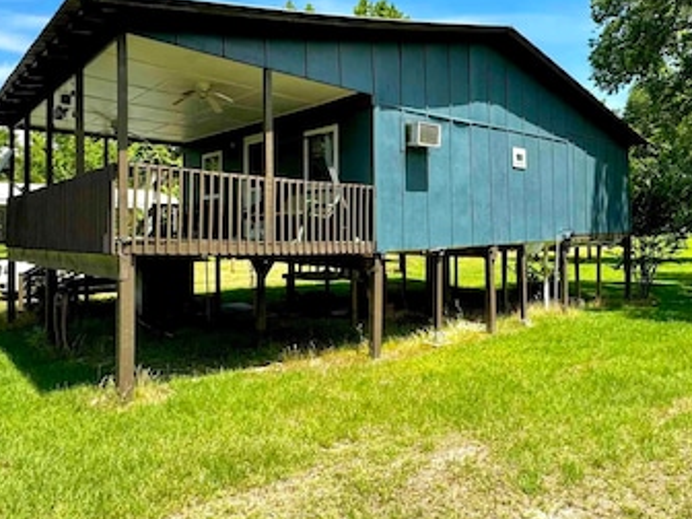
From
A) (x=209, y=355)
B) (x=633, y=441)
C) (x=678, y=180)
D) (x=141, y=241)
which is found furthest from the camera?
(x=678, y=180)

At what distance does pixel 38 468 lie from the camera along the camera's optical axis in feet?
17.6

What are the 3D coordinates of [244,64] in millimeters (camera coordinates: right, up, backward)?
(-1375, 2693, -8336)

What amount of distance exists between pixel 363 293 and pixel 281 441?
10.9 meters

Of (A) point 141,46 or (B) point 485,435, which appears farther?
(A) point 141,46

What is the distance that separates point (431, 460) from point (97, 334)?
27.7 ft

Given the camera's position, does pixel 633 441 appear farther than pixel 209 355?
No

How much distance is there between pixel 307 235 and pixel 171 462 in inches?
163

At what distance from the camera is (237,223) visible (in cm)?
800

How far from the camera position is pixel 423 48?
10.1m

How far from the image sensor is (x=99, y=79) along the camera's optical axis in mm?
10021

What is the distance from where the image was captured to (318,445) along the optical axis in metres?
5.89

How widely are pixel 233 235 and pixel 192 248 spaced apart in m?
0.66

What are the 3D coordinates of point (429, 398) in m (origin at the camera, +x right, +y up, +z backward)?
(1.01, -1.62, -7.25)

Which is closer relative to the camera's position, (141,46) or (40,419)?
(40,419)

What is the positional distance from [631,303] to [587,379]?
869 centimetres

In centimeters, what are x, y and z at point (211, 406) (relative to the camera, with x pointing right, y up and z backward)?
(-146, -160, -701)

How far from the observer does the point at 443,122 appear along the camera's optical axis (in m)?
10.4

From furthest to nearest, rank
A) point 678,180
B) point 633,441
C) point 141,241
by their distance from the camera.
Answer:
point 678,180 → point 141,241 → point 633,441

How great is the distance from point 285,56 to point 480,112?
4.33 meters

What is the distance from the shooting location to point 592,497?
4.65m

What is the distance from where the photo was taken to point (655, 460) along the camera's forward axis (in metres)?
5.29

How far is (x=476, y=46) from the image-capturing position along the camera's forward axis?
1092cm
